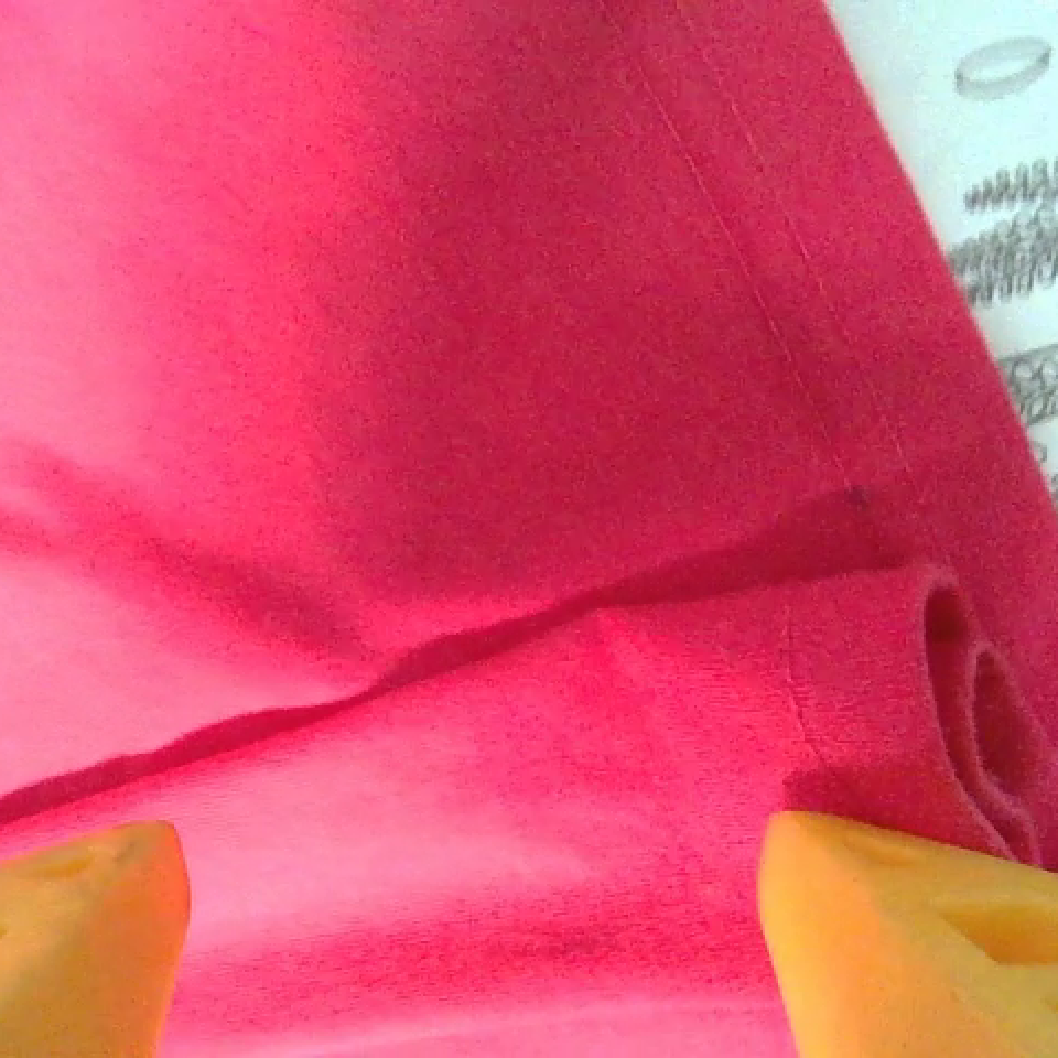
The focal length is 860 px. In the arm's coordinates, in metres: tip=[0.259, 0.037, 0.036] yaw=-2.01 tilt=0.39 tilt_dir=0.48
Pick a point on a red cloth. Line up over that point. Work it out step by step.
Red cloth: pixel (428, 452)
Going straight down, the gripper lands at: (516, 777)
Gap right in the picture ~ -0.014 m
Gap up in the picture ~ 0.041 m
Picture right, in the arm's axes = (cos(yaw), sin(yaw)) = (cos(-2.01), sin(-2.01)) = (-0.425, -0.905)
Picture up, in the arm's axes = (-sin(yaw), cos(yaw)) = (0.905, -0.425)
Move = gap right * picture right + gap up * picture up = -0.014 * (-0.425, -0.905) + 0.041 * (0.905, -0.425) = (0.043, -0.005) m
Target = tip + move = (0.259, 0.037) + (0.043, -0.005) = (0.302, 0.032) m
Distance to move = sqrt(0.043**2 + (-0.005)**2) = 0.043 m
Lined up before moving (within 0.02 m)? 0.043 >= 0.02, so no
